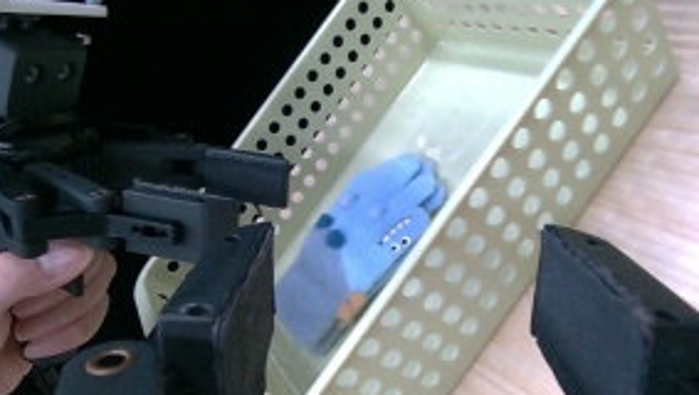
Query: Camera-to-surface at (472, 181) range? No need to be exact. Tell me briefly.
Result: Close to 207 millimeters.
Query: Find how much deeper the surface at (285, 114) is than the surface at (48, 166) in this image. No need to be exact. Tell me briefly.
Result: The surface at (285, 114) is 185 millimeters farther back.
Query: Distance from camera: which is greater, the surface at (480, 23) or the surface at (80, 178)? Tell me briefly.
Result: The surface at (480, 23) is the more distant one.
